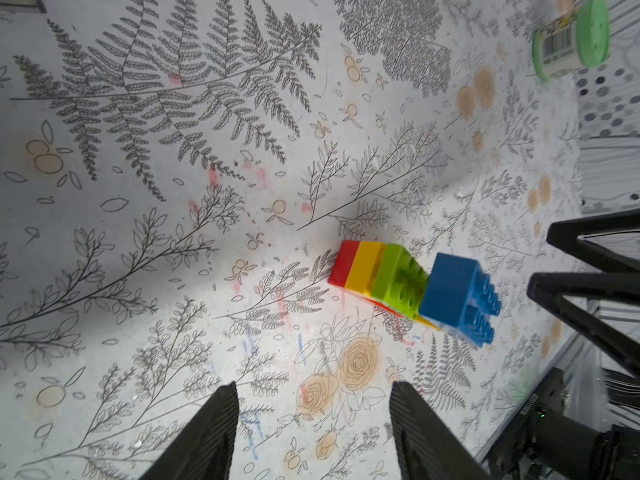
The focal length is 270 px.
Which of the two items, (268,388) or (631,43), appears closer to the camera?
(268,388)

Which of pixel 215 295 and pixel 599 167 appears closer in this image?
pixel 215 295

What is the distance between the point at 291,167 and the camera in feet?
0.562

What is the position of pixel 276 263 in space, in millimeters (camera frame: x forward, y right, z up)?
(168, -27, -14)

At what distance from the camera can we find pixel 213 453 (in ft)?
0.239

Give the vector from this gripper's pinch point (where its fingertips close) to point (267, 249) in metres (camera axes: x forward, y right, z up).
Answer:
(0.070, -0.029, 0.046)

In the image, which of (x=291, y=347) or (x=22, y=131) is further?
(x=291, y=347)

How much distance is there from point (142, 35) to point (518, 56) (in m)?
0.389

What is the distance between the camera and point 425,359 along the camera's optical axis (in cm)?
25.1

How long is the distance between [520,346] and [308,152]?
36.9cm

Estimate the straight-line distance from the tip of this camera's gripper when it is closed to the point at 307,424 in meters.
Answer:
0.112

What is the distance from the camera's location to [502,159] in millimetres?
315

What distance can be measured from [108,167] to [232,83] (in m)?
0.076

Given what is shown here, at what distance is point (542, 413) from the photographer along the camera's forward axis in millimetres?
360

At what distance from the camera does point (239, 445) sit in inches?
6.24

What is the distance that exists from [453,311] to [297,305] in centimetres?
9.2

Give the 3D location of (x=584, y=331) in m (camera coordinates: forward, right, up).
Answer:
(0.146, 0.138, -0.045)

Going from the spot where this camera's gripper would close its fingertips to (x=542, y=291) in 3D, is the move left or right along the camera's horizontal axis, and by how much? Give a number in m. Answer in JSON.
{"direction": "right", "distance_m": 0.127}

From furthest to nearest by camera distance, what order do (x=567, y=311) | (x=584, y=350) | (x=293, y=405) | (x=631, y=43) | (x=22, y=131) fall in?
(x=584, y=350) > (x=631, y=43) > (x=293, y=405) > (x=567, y=311) > (x=22, y=131)

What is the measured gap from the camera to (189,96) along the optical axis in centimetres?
13.8

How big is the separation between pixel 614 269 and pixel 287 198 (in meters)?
0.210

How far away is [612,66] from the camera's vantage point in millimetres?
450

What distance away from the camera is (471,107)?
0.910 ft

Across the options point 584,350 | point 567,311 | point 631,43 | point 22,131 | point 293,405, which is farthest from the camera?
point 584,350

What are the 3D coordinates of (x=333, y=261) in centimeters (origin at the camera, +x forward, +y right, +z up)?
(19.1, 0.9, -1.5)

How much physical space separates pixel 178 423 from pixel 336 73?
222 mm

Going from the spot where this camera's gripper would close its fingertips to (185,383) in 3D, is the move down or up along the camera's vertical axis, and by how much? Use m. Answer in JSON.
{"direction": "down", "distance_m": 0.021}
